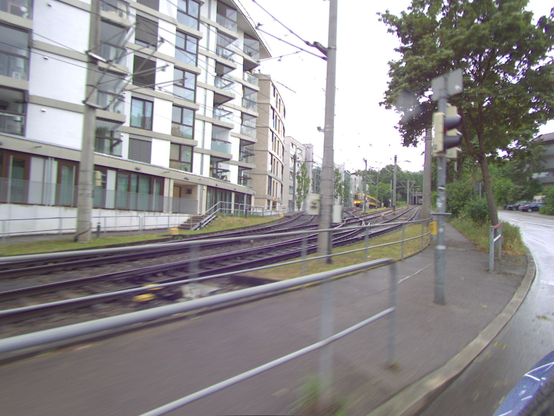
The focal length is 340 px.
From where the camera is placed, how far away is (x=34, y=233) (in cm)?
1424

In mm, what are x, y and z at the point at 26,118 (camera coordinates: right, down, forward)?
(-13221, -4553, 17437)

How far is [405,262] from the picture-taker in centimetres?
841

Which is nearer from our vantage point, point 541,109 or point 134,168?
point 541,109

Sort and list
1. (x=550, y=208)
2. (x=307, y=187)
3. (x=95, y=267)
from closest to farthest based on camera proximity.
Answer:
(x=95, y=267), (x=550, y=208), (x=307, y=187)

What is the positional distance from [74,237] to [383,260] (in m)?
11.3

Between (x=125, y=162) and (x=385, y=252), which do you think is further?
(x=125, y=162)

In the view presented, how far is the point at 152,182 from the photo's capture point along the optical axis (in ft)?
75.4

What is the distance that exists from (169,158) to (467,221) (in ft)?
66.7

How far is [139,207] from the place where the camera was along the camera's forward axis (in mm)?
19205

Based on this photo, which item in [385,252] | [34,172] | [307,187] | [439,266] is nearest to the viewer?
[439,266]

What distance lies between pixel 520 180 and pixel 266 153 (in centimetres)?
6336

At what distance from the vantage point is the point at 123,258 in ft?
32.7

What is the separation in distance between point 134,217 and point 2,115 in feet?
28.6

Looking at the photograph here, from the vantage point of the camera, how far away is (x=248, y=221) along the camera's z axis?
2447cm

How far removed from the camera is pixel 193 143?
2685 centimetres

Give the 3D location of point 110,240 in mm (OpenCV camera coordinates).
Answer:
(-6735, 1274, 13558)

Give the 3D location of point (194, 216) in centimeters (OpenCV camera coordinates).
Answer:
(-566, 55, 2327)

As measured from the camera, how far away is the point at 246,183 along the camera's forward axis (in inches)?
1473

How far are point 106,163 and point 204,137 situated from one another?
11.9 meters

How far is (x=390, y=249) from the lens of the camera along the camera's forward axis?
1064 centimetres

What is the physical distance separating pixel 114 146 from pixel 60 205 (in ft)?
28.1

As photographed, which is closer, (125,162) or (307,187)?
(125,162)
